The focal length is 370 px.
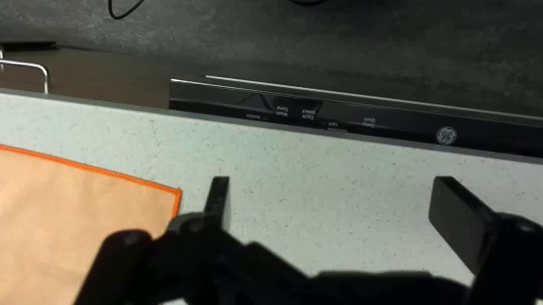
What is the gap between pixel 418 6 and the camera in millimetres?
1154

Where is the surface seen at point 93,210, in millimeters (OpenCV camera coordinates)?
(-197, 64, 405)

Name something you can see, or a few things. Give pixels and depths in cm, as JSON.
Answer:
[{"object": "towel", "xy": [30, 224], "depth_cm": 41.6}]

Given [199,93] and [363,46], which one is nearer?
[199,93]

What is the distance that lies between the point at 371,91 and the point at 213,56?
20.94 inches

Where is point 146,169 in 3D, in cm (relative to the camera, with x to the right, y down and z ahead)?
(-13.3, 1.8, 39.1)

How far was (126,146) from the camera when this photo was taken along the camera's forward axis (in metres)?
0.384

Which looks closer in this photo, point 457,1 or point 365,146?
point 365,146

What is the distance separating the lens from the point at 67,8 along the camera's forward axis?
121.6 cm

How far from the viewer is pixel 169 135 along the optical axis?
37.8 centimetres

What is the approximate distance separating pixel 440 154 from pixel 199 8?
3.361 feet

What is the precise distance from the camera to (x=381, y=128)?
0.435 metres

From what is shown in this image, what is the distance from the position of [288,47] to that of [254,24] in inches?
5.19

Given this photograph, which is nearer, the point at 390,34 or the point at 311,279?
the point at 311,279

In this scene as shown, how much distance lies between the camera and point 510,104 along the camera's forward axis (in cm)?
121.8

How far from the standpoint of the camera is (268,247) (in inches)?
16.03

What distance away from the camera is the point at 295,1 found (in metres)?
1.168

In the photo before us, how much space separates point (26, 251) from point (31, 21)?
3.687ft
